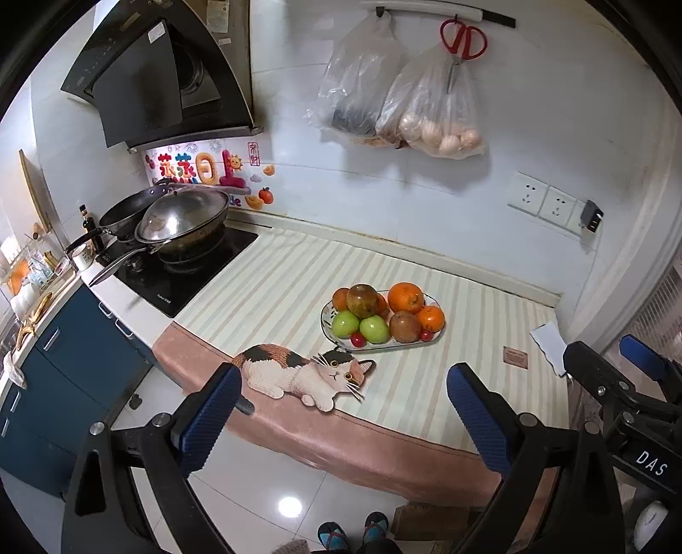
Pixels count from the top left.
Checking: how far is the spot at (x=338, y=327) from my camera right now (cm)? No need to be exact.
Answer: 52 cm
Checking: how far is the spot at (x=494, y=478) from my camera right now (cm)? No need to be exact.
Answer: 32 cm
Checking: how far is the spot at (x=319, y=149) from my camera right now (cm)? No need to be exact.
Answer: 63 cm
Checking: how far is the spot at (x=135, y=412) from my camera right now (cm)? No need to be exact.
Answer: 101 cm
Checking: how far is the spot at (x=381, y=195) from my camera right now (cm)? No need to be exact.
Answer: 66 cm
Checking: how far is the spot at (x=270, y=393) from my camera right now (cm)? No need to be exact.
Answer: 45 cm
